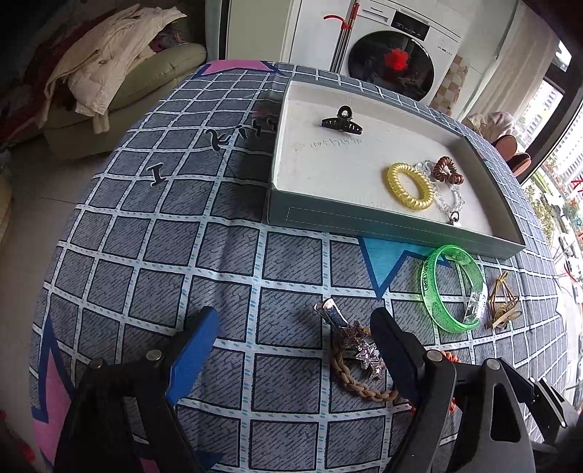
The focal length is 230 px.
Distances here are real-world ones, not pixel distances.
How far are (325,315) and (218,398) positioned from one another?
77mm

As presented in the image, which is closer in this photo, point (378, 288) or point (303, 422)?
point (303, 422)

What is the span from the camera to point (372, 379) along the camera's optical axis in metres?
0.109

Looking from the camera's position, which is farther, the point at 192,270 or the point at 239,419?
the point at 192,270

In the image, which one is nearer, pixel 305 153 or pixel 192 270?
pixel 192 270

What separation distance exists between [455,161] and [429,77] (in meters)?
1.115

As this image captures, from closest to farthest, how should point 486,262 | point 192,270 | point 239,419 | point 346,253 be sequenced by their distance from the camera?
point 239,419 < point 192,270 < point 346,253 < point 486,262

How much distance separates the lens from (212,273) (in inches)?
5.14

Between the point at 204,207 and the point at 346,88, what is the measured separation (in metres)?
0.236

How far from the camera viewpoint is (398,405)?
0.100 metres

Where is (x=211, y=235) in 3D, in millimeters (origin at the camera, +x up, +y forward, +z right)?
(1, 144, -53)

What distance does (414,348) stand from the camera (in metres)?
0.072

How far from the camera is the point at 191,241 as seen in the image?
0.140 meters

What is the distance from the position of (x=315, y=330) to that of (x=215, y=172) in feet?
0.467

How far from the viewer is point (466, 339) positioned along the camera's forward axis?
0.128m

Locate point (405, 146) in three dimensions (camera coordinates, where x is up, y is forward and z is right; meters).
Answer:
(0.116, 0.243, 0.143)

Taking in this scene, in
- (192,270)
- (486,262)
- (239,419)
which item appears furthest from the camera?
(486,262)

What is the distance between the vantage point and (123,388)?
1.95 inches

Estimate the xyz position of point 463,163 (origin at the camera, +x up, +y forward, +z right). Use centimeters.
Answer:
(11.9, 26.5, 26.9)

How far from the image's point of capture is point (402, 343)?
7.6 centimetres

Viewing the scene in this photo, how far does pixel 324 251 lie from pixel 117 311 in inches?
5.78

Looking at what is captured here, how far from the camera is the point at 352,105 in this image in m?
0.260

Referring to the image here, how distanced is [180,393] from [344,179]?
7.30 inches
